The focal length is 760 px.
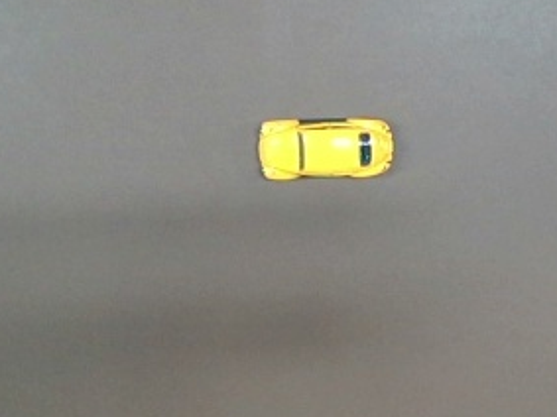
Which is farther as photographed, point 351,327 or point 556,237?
point 351,327

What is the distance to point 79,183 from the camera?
65.9 cm

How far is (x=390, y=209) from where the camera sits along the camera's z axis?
617 millimetres

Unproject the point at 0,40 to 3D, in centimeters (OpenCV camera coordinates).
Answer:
(-21.9, -13.5, 64.9)

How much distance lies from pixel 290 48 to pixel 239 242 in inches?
6.49

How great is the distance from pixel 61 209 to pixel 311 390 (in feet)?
0.849

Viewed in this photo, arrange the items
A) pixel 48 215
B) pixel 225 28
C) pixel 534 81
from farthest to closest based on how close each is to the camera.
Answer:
1. pixel 48 215
2. pixel 225 28
3. pixel 534 81

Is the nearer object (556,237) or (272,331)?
(556,237)

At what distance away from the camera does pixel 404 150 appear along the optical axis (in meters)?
0.607

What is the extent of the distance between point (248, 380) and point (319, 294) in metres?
0.100

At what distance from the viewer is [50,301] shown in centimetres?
68.2

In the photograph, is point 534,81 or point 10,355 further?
point 10,355

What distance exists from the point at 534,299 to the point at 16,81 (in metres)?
0.458

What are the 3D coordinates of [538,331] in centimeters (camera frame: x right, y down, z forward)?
(21.6, 10.3, 61.0)

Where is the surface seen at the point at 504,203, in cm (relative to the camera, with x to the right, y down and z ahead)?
(18.3, -0.4, 59.8)

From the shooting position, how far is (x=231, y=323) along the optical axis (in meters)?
0.658

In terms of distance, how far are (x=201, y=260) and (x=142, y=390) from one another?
13.0 centimetres

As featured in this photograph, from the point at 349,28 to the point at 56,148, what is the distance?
10.23 inches

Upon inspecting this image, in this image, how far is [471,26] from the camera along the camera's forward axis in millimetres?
579

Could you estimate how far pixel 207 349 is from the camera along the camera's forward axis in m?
0.666

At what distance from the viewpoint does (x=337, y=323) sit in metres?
0.642

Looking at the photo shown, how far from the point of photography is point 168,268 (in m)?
0.659

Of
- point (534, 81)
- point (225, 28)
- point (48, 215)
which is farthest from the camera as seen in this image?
point (48, 215)
